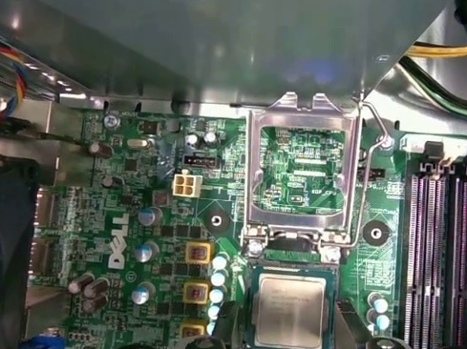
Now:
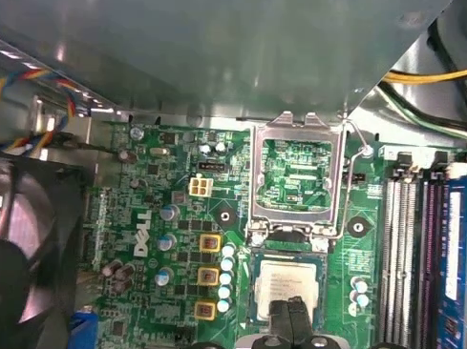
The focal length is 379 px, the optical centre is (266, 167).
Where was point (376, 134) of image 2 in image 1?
[396, 122]
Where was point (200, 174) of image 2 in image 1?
[186, 171]
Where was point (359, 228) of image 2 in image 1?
[377, 234]
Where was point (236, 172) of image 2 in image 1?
[229, 167]
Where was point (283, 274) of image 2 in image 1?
[286, 290]
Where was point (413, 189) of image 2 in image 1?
[443, 187]
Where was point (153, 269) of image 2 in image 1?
[131, 283]
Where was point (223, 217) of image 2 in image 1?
[215, 222]
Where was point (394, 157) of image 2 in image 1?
[420, 149]
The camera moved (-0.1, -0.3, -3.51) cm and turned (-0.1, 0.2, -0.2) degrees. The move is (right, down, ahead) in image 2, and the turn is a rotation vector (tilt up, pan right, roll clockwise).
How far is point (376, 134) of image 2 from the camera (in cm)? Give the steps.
Same point in image 1: (396, 122)
Lens distortion: small
With the camera's turn undone = (396, 122) rotated by (0.1, -0.2, 0.2) degrees = (395, 122)
Parallax in x = 395 - 376 = 19 px
Pixels from centre = 395 - 266 = 129 px
Depth = (focal length · move right - pixels from centre · move ahead) / parallax = (379 · (-0.1) - 129 · (-3.51)) / 19 = (-37.9 - (-452.79)) / 19 = 414.89 / 19 = 21.8 cm
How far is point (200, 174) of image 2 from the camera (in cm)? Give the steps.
Same point in image 1: (186, 171)
Lens distortion: small
With the camera's turn undone = (186, 171) rotated by (0.1, -0.2, 0.2) degrees = (185, 170)
Parallax in x = 185 - 200 = -15 px
Pixels from centre = 185 - 266 = -81 px
Depth = (focal length · move right - pixels from centre · move ahead) / parallax = (379 · (-0.1) - (-81) · (-3.51)) / (-15) = (-37.9 - 284.31) / (-15) = -322.21 / (-15) = 21.5 cm
